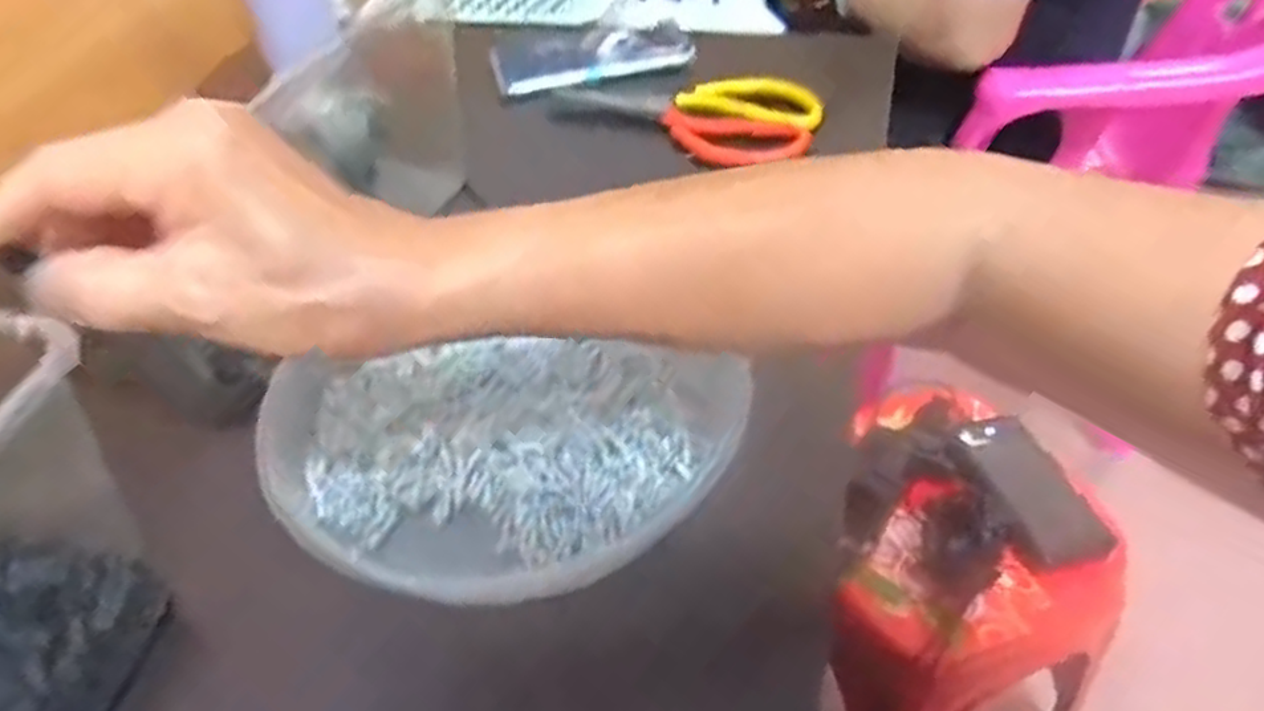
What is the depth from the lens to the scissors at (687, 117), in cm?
64.2
